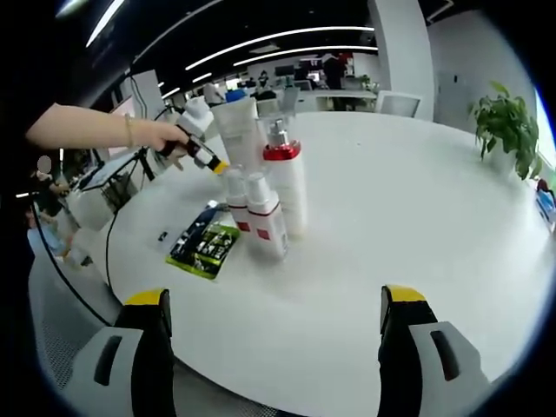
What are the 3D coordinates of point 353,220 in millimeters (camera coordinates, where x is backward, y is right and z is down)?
(-265, 120, 16)

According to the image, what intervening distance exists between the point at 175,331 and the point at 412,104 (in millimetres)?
1504

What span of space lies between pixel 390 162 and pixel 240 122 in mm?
375

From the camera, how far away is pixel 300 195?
0.222 meters

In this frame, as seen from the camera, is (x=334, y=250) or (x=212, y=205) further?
(x=212, y=205)

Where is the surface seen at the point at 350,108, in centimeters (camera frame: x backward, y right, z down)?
(-274.3, 135.3, -182.0)

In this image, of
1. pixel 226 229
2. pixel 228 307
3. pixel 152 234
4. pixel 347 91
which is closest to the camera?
pixel 228 307

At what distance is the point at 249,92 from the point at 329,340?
10.442 ft

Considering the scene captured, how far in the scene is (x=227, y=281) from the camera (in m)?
0.222

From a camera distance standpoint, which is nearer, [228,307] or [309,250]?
[228,307]

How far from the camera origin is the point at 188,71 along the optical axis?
3803 mm

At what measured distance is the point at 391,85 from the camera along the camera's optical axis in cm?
170.3

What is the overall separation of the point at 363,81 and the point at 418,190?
12.722 ft

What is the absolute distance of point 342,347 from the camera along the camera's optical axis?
0.133 m

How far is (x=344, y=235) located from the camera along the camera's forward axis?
0.246m

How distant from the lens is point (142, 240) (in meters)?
0.324

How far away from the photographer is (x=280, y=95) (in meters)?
2.271

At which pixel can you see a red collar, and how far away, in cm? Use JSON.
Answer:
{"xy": [281, 152], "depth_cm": 18.7}

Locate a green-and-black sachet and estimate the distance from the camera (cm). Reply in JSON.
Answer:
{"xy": [201, 242], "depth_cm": 28.2}

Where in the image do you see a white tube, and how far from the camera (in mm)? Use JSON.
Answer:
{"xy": [236, 130], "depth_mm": 202}
